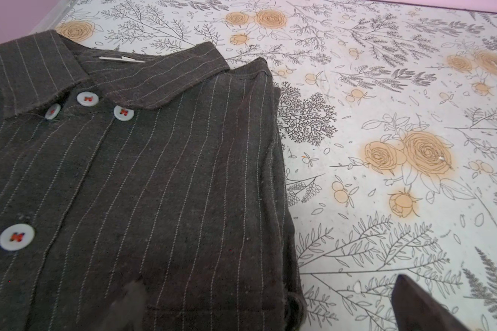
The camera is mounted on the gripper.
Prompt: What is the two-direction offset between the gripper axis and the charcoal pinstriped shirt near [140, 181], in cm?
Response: 7.1 left and 0.9 up

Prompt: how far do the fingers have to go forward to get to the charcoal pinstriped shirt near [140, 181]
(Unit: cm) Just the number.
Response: 5.5

